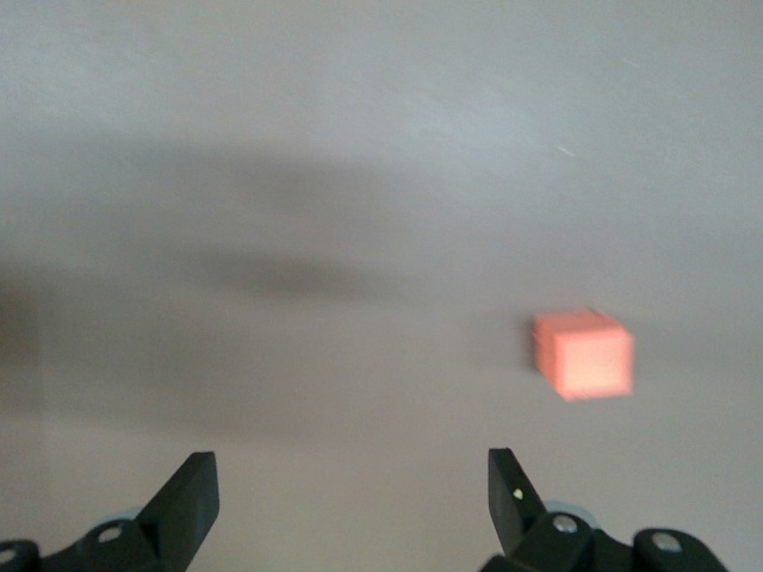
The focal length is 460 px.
How far should the jaws open to grab the orange block at 584,348?
(1) 0.057 m
(2) 0.091 m
(2)
How far does the orange block at 584,348 lie from the point of view of this shot?
(1) 0.777 m
(2) 0.406 m
(2)
